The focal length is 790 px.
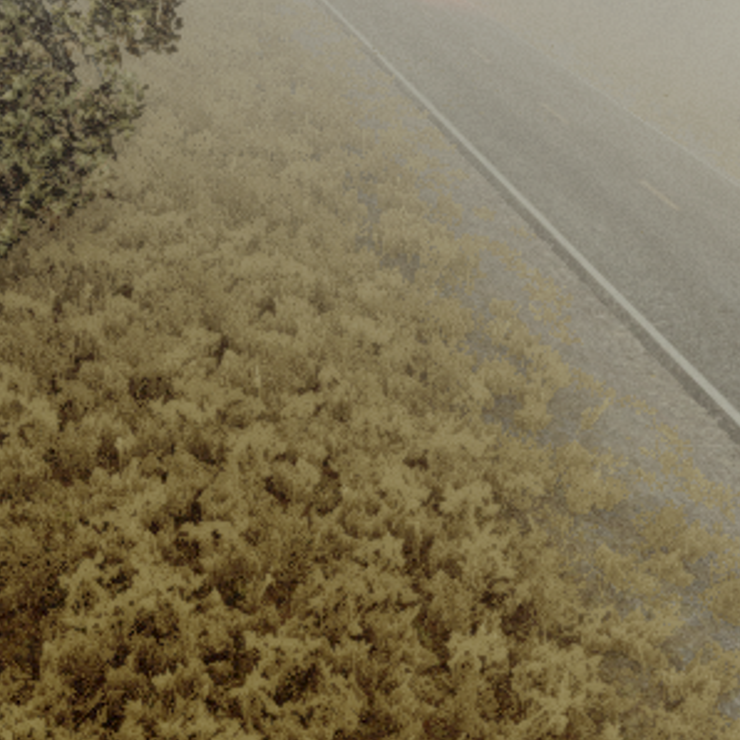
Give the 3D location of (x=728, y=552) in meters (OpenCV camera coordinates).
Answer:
(3.67, 1.87, 7.75)

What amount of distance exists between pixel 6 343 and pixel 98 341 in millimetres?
1039

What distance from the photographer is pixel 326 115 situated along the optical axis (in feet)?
54.0

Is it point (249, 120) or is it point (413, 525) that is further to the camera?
point (249, 120)

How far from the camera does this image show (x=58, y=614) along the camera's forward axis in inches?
230

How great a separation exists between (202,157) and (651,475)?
919 centimetres

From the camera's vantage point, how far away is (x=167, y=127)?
1372cm

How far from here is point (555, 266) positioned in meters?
13.5

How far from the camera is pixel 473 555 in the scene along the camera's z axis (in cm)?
680

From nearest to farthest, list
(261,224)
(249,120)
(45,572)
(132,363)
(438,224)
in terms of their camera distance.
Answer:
(45,572)
(132,363)
(261,224)
(438,224)
(249,120)

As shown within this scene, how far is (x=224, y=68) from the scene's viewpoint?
1851cm

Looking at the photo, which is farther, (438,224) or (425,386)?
(438,224)

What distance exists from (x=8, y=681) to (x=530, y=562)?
4.55 metres

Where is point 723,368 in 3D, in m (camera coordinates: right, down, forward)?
(5.01, 0.04, 11.18)

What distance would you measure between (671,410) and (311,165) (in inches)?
272

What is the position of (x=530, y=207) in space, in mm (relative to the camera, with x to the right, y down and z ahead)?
(2982, -2863, 15272)

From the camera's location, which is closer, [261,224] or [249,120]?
[261,224]

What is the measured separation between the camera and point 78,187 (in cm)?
933

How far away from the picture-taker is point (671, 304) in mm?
12698

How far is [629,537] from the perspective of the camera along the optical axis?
309 inches

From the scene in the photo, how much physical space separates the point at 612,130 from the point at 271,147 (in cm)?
1012

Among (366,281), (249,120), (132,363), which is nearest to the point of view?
(132,363)

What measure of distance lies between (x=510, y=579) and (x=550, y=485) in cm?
138
